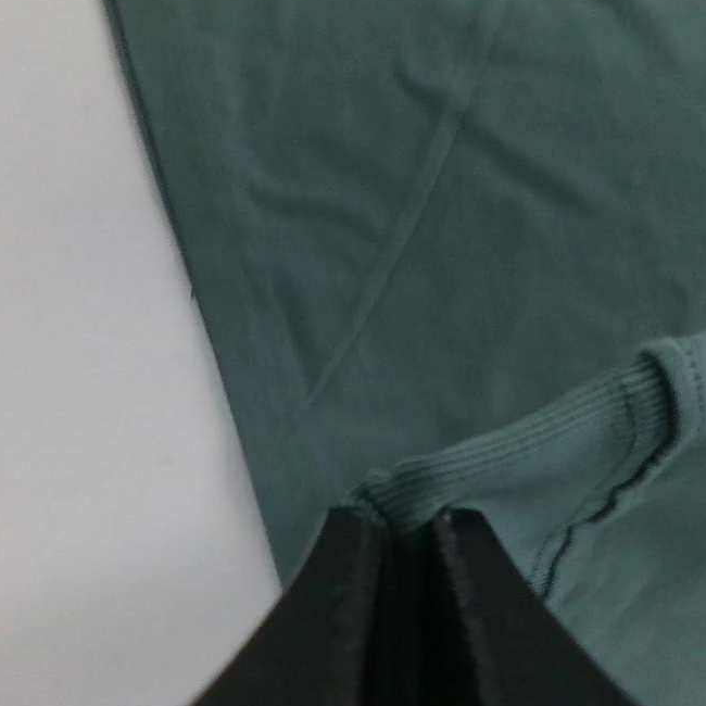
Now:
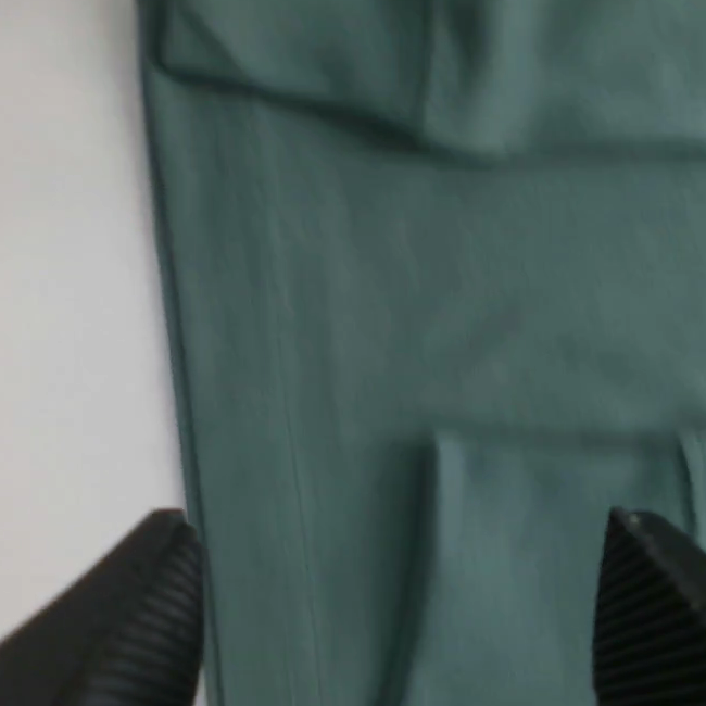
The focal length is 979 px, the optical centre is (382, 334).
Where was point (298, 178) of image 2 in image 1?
out of view
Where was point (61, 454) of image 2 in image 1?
out of view
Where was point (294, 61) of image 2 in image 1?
out of view
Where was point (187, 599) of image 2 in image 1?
on the gripper
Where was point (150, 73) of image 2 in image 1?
out of view
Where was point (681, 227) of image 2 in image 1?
out of view
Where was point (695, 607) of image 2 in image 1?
on the gripper
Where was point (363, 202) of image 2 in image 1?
out of view
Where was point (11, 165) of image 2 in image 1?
out of view
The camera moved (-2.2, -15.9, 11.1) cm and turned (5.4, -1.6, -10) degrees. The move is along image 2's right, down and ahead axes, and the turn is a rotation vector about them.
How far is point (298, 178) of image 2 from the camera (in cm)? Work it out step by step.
Same point in image 1: out of view, so can't triangulate
Depth ≈ 22.3 cm
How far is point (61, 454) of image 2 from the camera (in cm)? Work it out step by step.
Same point in image 1: out of view, so can't triangulate
Depth ≈ 21.7 cm
